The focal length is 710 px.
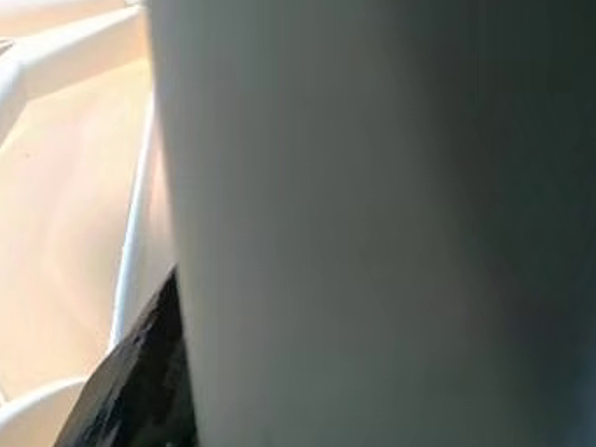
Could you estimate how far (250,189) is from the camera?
0.057m

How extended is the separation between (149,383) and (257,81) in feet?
0.107

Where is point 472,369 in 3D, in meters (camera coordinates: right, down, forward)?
(0.014, 0.011, 0.055)

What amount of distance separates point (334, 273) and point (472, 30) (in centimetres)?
2.1

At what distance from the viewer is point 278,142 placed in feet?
0.175

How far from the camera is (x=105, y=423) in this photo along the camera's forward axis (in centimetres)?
6.7

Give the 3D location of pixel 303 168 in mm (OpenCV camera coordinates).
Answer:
(0, -4, 53)

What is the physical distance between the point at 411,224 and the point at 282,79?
0.047ft

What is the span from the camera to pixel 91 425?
68mm

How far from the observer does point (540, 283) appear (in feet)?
0.167

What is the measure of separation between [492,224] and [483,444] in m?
0.020

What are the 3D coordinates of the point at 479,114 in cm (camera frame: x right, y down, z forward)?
(1.2, -0.7, 4.6)

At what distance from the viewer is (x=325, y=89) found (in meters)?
0.050

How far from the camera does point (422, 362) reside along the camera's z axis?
56mm

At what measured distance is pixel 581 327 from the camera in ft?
0.171

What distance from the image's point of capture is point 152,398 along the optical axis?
0.068m
